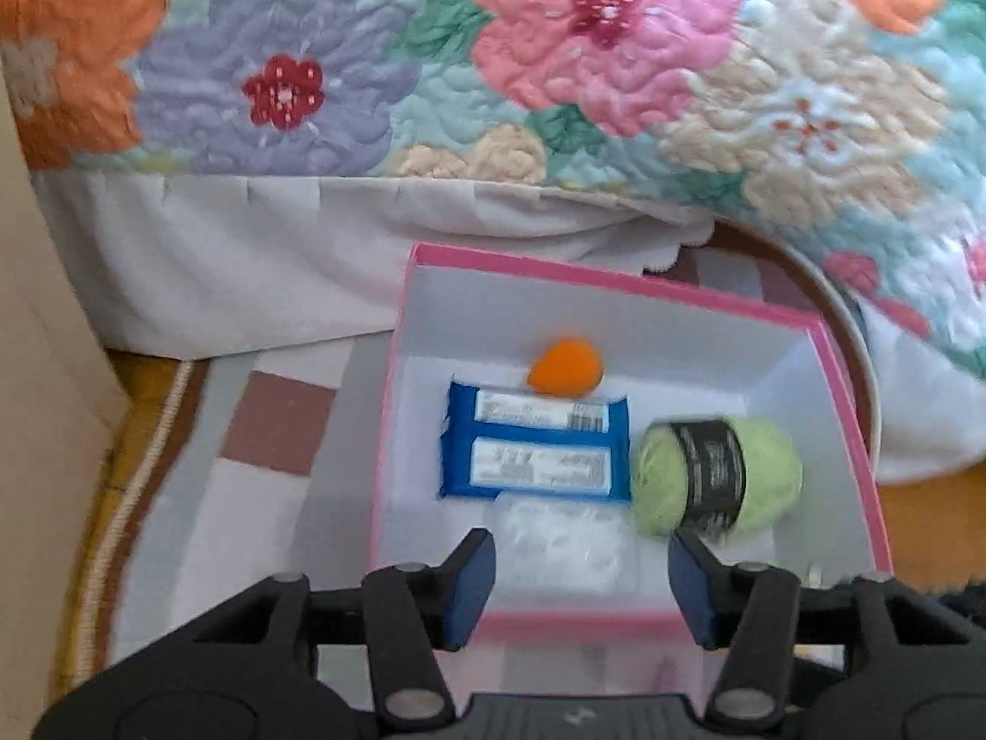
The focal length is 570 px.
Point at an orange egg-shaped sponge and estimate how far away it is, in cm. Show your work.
Position in the image: (565, 369)
Edges: (530, 368), (603, 368)
Apparent size = 603 - 530 = 73 px
Physical size ≈ 4.8 cm
Distance = focal length · physical size / apparent size = 570 · 4.8 / 73 = 37.5 cm
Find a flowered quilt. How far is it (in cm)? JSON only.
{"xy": [645, 97], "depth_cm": 28.4}
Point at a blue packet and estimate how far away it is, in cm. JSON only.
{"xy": [537, 452], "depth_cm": 35.5}
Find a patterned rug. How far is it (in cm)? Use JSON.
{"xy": [218, 488], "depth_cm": 29.0}
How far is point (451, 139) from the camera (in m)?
0.311
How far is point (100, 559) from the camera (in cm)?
23.8
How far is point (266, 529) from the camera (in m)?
0.290
